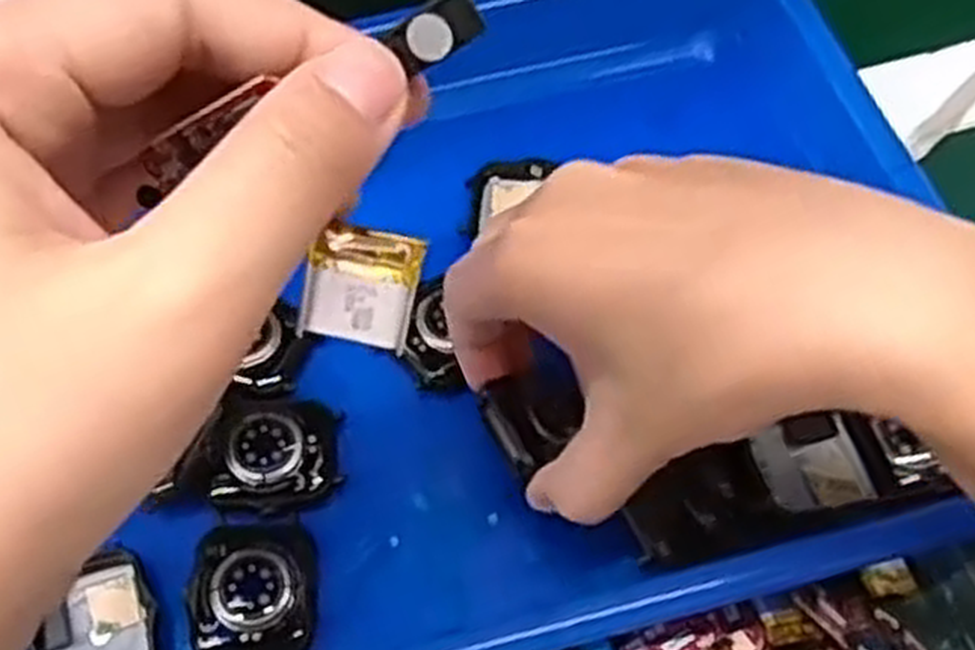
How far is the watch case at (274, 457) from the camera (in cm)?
34.2
